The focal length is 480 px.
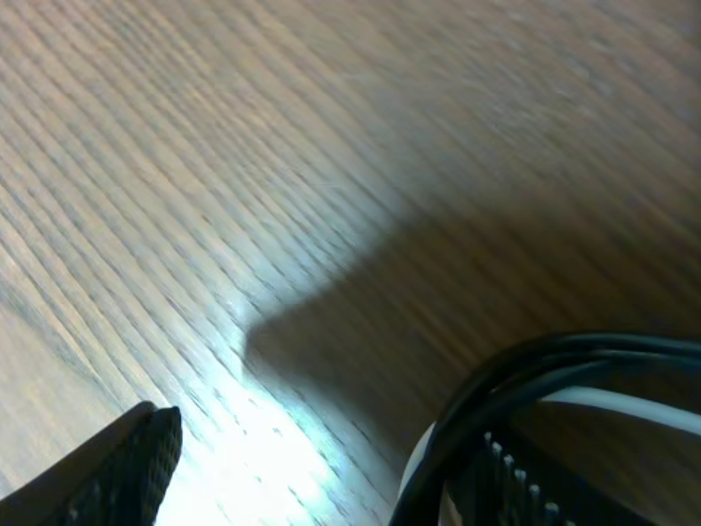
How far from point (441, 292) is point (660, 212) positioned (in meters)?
0.039

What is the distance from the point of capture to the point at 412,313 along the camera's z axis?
98 mm

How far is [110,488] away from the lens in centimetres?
6.8

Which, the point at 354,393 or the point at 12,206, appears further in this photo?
the point at 12,206

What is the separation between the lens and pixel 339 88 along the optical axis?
0.095m

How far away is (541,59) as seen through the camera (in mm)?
84

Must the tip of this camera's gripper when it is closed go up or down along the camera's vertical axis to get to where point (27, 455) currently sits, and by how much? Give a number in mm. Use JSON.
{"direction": "down", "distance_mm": 28}

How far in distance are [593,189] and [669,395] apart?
0.038 meters

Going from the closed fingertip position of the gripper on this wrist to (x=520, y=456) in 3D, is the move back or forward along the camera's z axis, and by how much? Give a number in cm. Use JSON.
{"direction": "back", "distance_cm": 2.0}

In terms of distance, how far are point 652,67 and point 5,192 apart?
0.511 feet

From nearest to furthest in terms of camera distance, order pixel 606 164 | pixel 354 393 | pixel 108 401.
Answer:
pixel 606 164 → pixel 354 393 → pixel 108 401

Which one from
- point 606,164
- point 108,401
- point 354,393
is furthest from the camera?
point 108,401

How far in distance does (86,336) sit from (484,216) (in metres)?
0.109

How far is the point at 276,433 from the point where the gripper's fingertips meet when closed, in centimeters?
2.1

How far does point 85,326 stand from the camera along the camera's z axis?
12.6 centimetres

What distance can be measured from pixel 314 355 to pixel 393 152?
0.154 feet

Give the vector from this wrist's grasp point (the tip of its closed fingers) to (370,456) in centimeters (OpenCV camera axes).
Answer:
(1.3, 0.9, 1.1)

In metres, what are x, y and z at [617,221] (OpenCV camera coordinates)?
(0.045, -0.007, 0.084)

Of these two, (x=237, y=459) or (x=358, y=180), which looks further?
(x=237, y=459)

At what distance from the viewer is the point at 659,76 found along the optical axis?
3.13 inches

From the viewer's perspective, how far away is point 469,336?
0.095 metres

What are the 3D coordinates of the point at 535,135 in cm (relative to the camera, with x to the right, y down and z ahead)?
(3.2, -2.3, 8.6)

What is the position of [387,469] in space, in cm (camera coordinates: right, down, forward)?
(0.8, 4.6, 10.5)

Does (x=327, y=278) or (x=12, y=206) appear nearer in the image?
(x=327, y=278)

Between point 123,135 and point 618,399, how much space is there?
12.0cm

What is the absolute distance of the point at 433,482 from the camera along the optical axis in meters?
0.091

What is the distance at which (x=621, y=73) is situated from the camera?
81 millimetres
